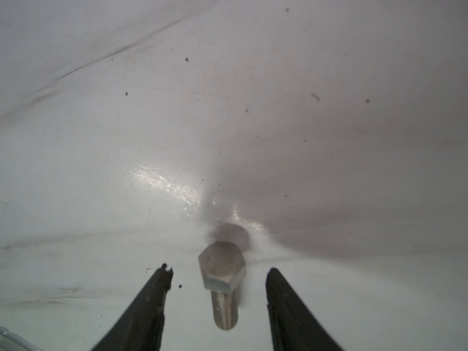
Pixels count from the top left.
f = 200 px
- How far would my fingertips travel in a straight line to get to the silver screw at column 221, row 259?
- 13 millimeters.
